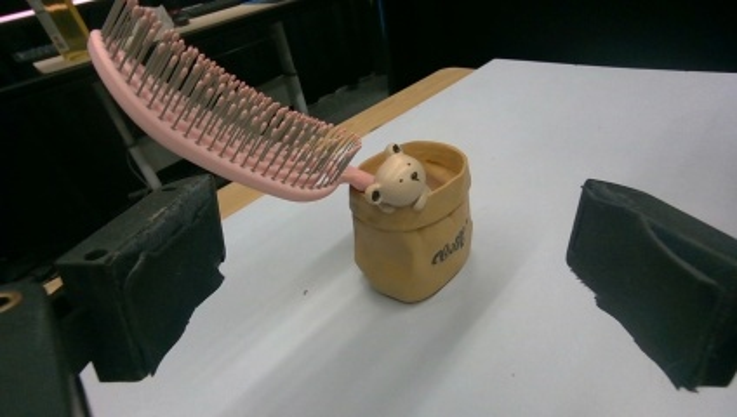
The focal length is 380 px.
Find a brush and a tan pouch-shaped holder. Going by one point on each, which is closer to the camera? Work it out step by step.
Brush: pixel (256, 143), depth ≈ 16.1 cm
Tan pouch-shaped holder: pixel (412, 242), depth ≈ 21.9 cm
Depths: 16.1 < 21.9
Closer: brush
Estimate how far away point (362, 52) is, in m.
2.436
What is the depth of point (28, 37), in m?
1.112
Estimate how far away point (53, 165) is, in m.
1.256
